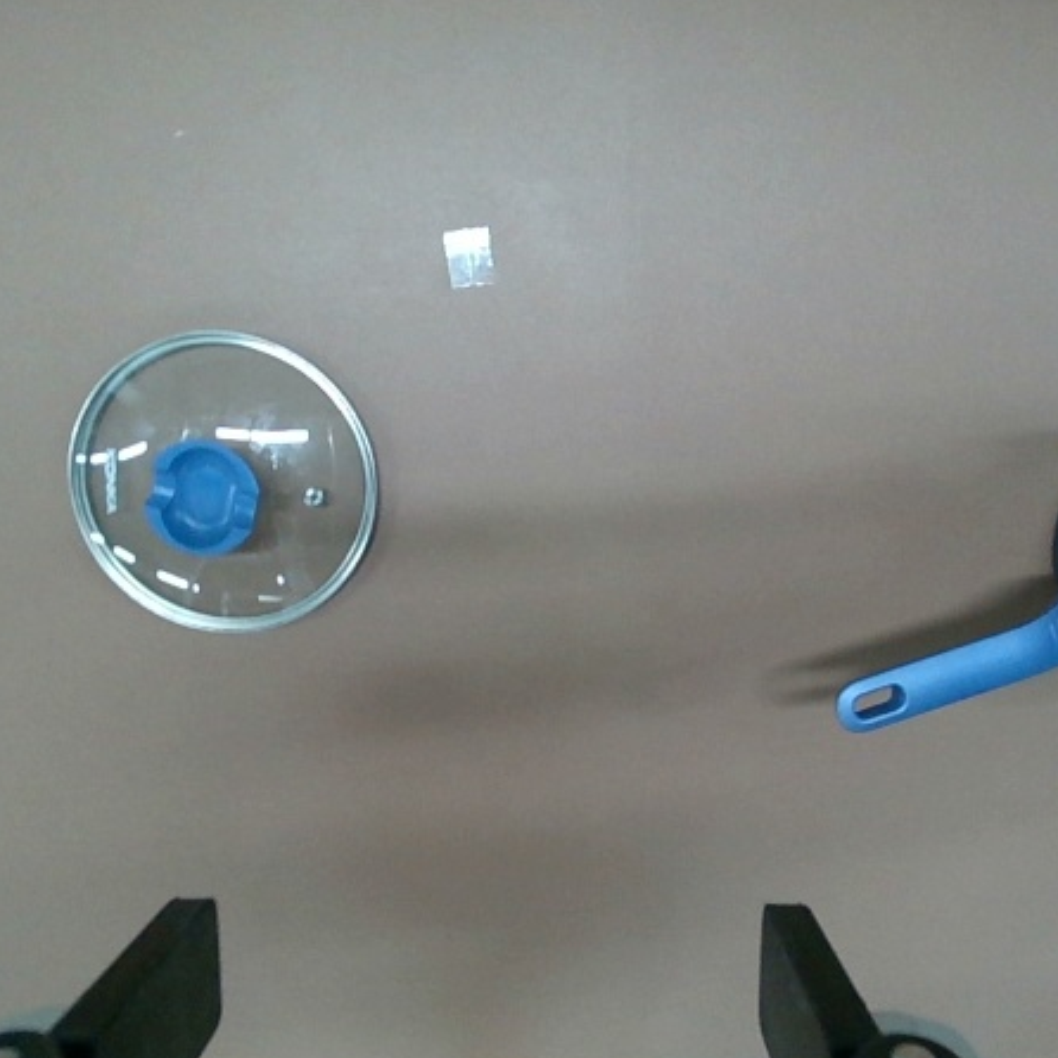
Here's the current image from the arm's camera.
**Question:** Assess: is the lid narrow enough for a finger spread of 0.31 meters?
A) Yes
B) No
**Answer:** A

**Question:** Compared with the small white scrap, is the lid on the right or the left in the picture?
A) left
B) right
**Answer:** A

**Question:** Looking from the small white scrap in the image, is the lid up or down?
A) up
B) down
**Answer:** B

